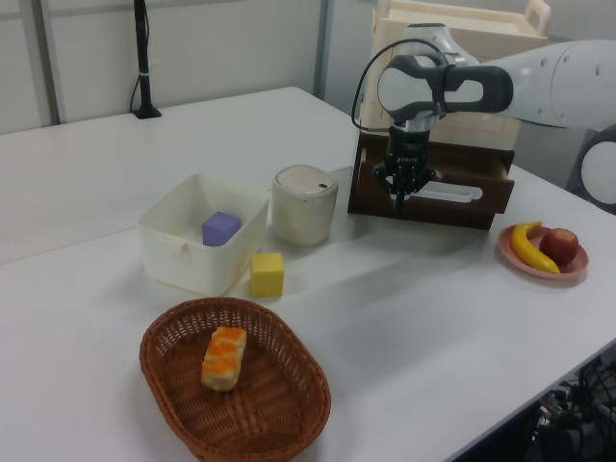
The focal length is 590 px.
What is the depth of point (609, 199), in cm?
62.8
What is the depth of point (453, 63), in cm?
92.8
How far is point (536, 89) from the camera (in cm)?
74.3
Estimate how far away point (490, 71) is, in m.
0.771
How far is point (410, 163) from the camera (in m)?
1.123
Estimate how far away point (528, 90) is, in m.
0.751
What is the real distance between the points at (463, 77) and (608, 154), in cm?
24.9
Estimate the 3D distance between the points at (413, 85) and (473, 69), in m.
0.109
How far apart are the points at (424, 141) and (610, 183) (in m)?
0.489
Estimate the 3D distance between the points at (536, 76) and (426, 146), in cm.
36.2
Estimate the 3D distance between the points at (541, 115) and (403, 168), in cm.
38.8
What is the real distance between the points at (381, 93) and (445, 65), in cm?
10.7
